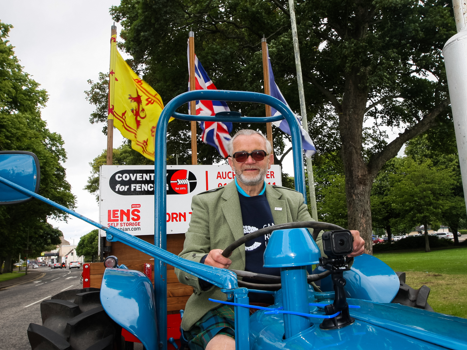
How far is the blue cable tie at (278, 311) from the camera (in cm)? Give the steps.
Edges: (209, 300), (339, 313)
Real size ≈ 34.7 cm
Size in the image = √((339 - 209)² + (313 - 300)²) = 131 px
Focal length ≈ 370 px
Depth = focal length · real size / size in the image = 370 · 34.7 / 131 = 98.0 cm
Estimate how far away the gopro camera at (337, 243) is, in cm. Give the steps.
Edges: (322, 243), (353, 243)
Real size ≈ 7.9 cm
Size in the image = 353 - 322 = 31 px
Depth = focal length · real size / size in the image = 370 · 7.9 / 31 = 94.3 cm
